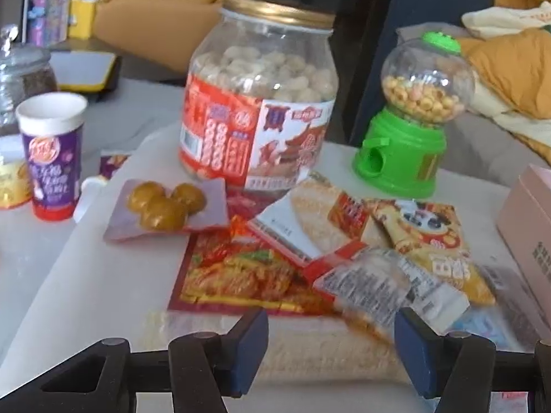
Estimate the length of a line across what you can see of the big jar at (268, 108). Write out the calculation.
Actual size ≈ 11.1 cm
Edges: (185, 91), (328, 121)
Apparent size = √((328 - 185)² + (121 - 91)²) = 146 px
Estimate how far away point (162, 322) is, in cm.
19.1
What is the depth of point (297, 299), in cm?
22.1
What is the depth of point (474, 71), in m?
1.055
